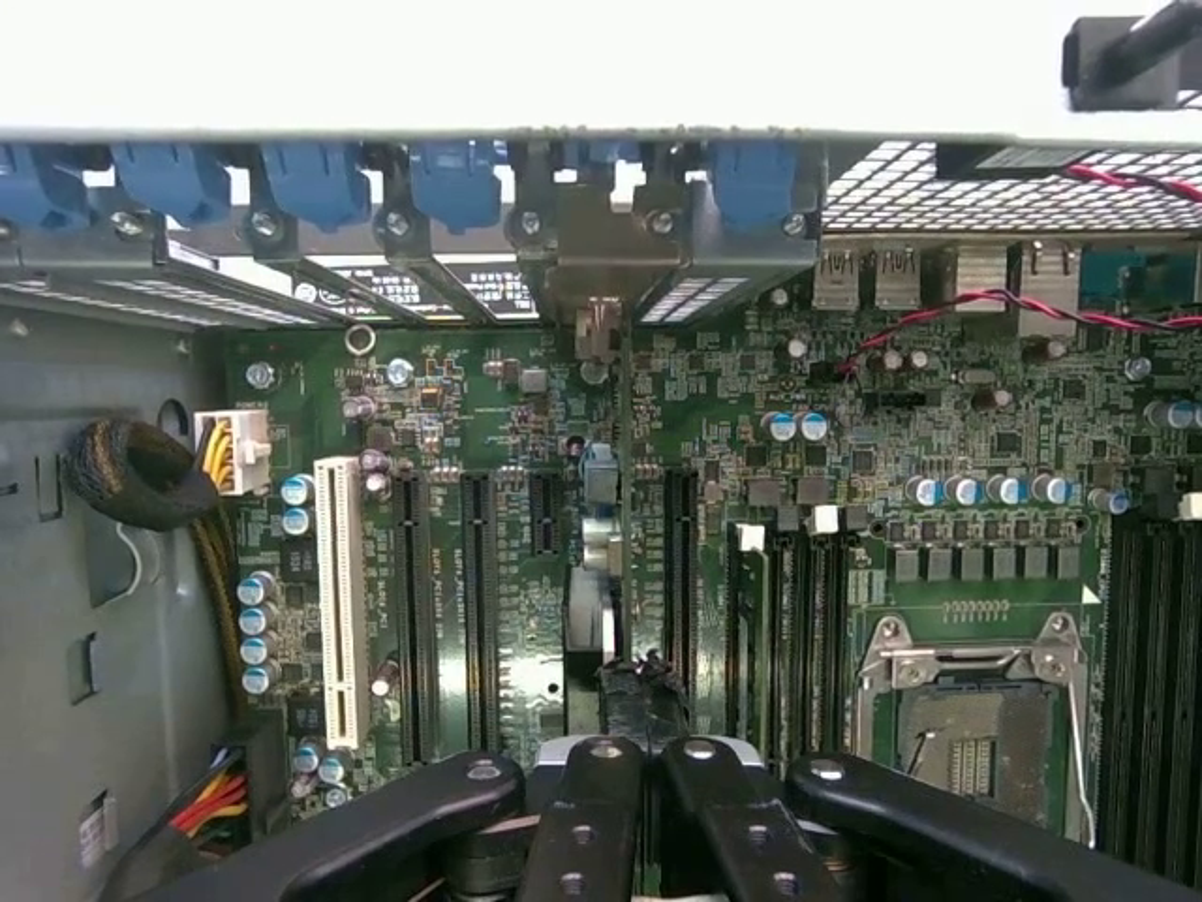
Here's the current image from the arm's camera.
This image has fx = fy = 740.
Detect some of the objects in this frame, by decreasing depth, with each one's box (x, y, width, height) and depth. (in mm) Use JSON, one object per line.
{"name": "black memory slot", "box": [393, 474, 46, 291], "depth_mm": 228}
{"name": "green computer motherboard", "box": [225, 284, 977, 556], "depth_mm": 227}
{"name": "black memory slot", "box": [725, 522, 19, 213], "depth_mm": 227}
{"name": "black memory slot", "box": [460, 474, 41, 276], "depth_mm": 226}
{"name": "black memory slot", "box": [663, 470, 36, 222], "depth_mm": 223}
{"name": "black memory slot", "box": [528, 474, 35, 82], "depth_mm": 223}
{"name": "blue capacitor", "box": [237, 571, 39, 36], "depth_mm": 219}
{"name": "white PCI slot", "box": [314, 457, 54, 293], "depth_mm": 212}
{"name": "white power connector", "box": [193, 410, 77, 86], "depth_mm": 204}
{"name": "black braided cable", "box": [66, 419, 154, 113], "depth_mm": 163}
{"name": "blue plastic clip", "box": [563, 141, 77, 28], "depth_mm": 111}
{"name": "blue plastic clip", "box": [710, 141, 86, 90], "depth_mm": 103}
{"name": "blue plastic clip", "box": [409, 141, 92, 94], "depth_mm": 102}
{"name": "blue plastic clip", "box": [261, 141, 109, 92], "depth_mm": 100}
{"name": "blue plastic clip", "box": [111, 143, 120, 83], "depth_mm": 100}

